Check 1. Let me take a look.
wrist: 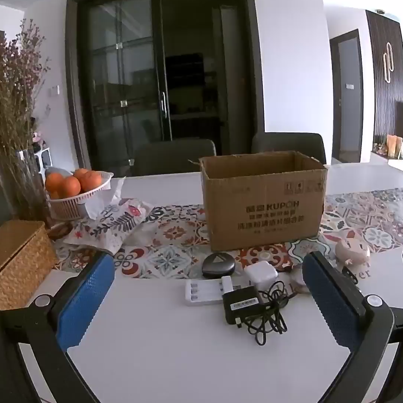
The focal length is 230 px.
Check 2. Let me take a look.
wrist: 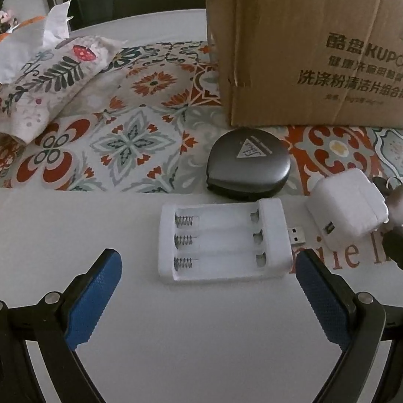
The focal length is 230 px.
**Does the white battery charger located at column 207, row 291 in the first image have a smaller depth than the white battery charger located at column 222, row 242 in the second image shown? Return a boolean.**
false

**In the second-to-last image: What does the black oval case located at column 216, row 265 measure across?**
approximately 6 cm

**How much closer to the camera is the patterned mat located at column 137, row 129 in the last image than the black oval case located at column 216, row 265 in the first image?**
16 cm

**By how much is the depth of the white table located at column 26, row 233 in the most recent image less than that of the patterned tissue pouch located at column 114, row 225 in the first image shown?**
31 cm

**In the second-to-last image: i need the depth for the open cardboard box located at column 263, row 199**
approximately 39 cm

